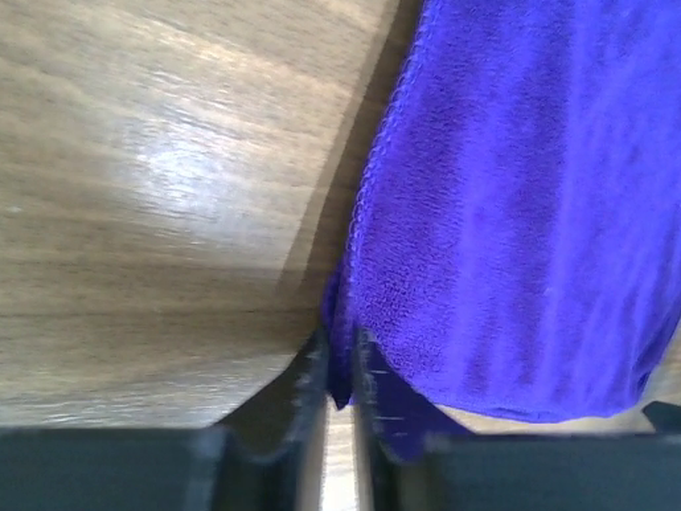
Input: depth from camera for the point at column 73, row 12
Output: 9.1 cm
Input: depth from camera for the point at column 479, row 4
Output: 14.4 cm
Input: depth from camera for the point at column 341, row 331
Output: 14.3 cm
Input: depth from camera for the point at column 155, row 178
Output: 10.9 cm
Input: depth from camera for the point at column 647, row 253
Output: 25.3 cm
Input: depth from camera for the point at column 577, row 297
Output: 22.3 cm
